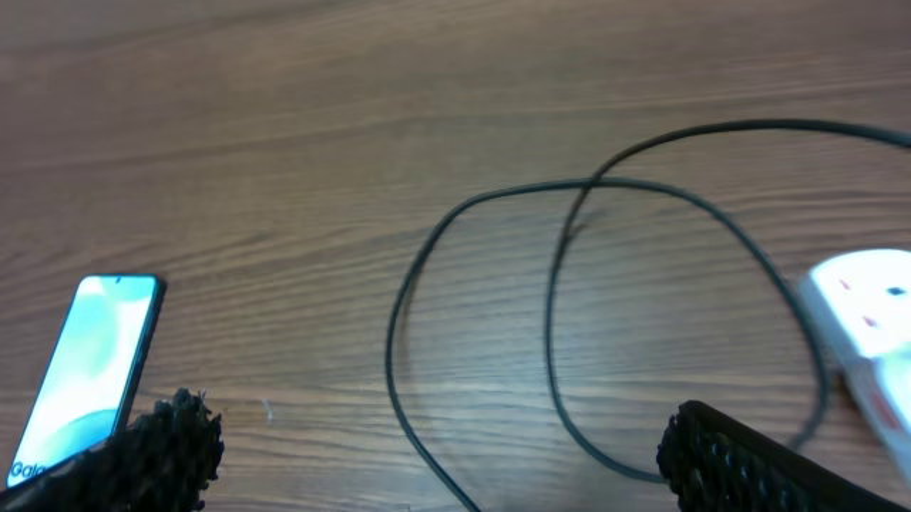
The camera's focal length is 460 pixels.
how far do the fingers have to go forward to get to the phone at (80, 410)
Answer in m.

0.181

For alignment with the phone at (80, 410), what lateral step should the arm take? Answer in m. Count right as positive.

-0.271

